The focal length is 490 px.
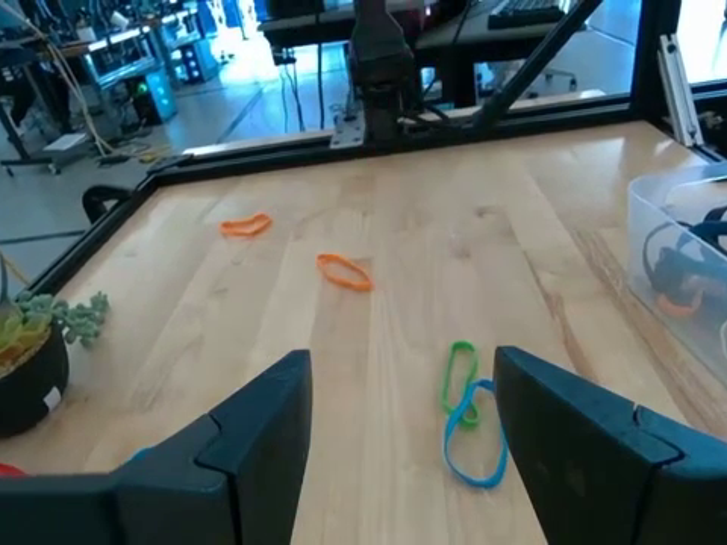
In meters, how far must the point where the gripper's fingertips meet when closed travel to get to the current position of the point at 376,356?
0.25

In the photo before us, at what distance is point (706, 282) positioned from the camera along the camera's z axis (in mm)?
289

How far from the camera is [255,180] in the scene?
0.70m

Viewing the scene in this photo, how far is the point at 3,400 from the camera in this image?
318 millimetres

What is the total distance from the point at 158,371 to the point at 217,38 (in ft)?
19.08

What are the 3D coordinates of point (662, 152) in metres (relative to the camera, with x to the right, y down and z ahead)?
(0.352, -0.142, 0.580)

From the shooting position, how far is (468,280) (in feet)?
1.39

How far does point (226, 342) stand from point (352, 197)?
0.27 m

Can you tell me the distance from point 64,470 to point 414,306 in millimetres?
272

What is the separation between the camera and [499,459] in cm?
27.4

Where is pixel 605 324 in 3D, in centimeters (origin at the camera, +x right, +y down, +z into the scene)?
(17.3, 3.7, 35.3)

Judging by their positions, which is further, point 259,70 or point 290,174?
point 259,70

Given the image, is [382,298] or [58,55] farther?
[58,55]

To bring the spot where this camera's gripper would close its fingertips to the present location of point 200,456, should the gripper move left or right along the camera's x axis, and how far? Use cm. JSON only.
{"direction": "left", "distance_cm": 2.9}

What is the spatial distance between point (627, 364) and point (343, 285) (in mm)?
233

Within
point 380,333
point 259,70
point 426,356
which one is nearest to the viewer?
point 426,356

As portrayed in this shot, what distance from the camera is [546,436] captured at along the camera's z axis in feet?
0.27

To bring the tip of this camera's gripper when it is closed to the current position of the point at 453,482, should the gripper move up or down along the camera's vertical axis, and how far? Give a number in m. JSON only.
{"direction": "down", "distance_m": 0.094}

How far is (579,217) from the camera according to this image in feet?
1.59

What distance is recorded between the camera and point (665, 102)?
0.64 m

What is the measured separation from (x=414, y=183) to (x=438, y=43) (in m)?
0.61

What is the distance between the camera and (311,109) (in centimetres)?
351.4

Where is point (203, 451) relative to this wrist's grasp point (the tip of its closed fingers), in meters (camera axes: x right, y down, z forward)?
(-0.029, 0.003, -0.047)

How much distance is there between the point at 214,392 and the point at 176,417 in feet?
0.10

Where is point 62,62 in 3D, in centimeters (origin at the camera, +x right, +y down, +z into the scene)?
(-224.6, -156.6, 360.5)

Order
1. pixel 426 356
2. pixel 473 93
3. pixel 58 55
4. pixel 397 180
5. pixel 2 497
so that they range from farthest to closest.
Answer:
1. pixel 58 55
2. pixel 473 93
3. pixel 397 180
4. pixel 426 356
5. pixel 2 497

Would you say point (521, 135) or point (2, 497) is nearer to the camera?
point (2, 497)
